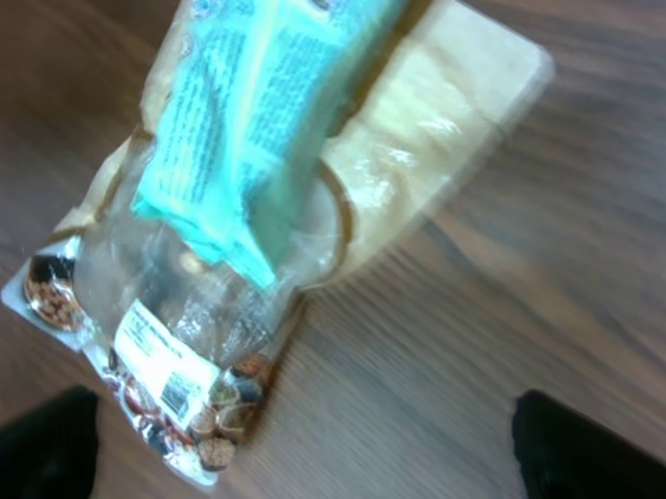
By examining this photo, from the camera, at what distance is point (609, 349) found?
149 mm

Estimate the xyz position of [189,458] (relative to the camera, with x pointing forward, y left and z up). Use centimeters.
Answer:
(20.2, 6.6, -9.5)

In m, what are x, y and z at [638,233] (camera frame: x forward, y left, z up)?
(0.142, -0.095, 0.005)

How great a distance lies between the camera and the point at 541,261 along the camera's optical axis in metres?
0.155

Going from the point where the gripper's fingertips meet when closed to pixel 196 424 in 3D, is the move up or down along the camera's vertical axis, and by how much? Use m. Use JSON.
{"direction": "down", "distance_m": 0.040}

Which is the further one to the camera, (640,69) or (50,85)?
(50,85)

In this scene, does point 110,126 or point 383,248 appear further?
point 110,126

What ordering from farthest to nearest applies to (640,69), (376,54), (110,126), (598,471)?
1. (110,126)
2. (376,54)
3. (640,69)
4. (598,471)

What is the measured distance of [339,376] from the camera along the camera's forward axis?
0.635ft

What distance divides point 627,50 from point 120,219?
0.199 metres

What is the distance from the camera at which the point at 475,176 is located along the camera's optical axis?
6.38 inches

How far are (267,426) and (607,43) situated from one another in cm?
20.2

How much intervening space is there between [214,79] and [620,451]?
150mm

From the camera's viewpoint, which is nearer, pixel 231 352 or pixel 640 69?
pixel 640 69

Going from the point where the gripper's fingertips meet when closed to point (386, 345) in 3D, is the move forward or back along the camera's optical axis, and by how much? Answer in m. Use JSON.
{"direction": "forward", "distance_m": 0.088}

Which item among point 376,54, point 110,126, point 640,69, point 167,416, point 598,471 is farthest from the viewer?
point 110,126

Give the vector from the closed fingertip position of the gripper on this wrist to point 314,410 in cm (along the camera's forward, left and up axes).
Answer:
(10.6, 0.5, -3.8)

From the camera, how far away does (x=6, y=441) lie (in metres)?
0.067

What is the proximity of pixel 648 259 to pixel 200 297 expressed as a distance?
156 mm

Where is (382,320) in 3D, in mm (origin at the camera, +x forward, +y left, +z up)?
(183, -20, -29)

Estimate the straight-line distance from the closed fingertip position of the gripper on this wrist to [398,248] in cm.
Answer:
9.4

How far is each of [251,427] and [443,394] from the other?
3.84 inches

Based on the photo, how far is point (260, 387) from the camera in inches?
7.77

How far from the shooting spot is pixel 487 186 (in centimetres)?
16.1

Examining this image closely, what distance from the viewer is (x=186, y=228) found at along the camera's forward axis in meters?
0.162

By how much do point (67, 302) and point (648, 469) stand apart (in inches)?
9.29

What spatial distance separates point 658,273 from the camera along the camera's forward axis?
0.463ft
